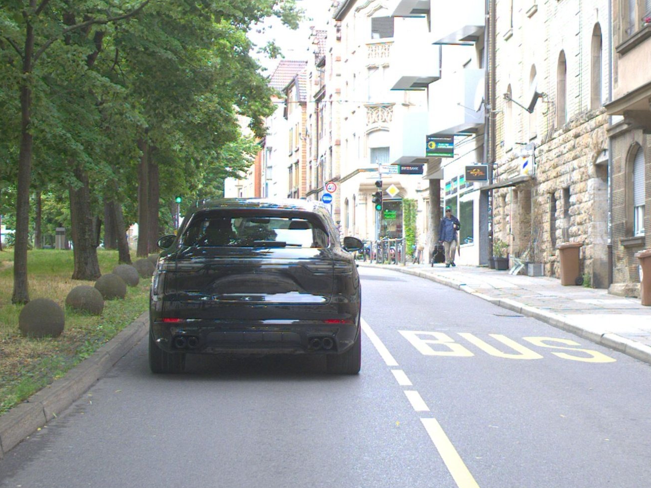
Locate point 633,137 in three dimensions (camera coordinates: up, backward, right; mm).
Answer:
(2030, -32599, 5916)

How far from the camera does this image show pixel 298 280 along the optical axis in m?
14.8

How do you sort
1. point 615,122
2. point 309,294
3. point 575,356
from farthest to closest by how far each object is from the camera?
point 615,122, point 575,356, point 309,294

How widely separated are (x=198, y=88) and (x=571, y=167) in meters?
11.5

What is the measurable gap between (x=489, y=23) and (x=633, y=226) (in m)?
18.9

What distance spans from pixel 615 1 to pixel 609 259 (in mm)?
5391

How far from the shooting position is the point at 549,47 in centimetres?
4377

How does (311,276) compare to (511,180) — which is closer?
(311,276)

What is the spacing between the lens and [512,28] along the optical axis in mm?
50306

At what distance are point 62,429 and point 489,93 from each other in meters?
39.3

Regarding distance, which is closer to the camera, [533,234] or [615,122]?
[615,122]

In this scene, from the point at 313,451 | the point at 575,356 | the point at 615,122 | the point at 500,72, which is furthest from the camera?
the point at 500,72

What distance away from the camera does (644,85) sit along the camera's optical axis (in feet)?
92.0

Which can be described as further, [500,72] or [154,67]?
[500,72]

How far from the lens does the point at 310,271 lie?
14885 mm

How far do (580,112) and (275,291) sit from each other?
87.5ft

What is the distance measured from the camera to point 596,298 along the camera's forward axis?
30861mm

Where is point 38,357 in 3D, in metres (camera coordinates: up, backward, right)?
(-1.06, -16.17, -2.70)

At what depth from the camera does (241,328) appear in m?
14.8

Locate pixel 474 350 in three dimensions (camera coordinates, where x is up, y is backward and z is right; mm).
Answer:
(-1213, -19505, 1707)

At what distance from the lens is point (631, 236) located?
107ft

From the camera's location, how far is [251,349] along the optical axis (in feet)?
48.9

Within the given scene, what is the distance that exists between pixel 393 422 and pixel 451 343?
8.11 meters
